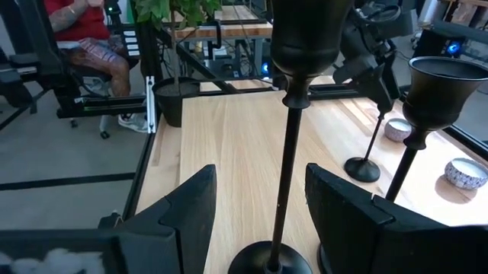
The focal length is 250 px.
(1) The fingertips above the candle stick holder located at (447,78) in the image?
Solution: no
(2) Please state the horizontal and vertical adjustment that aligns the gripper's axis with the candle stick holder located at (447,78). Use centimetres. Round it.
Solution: 8cm right / 4cm up
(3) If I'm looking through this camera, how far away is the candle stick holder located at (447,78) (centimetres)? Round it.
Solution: around 11cm
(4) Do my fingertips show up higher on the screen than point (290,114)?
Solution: no
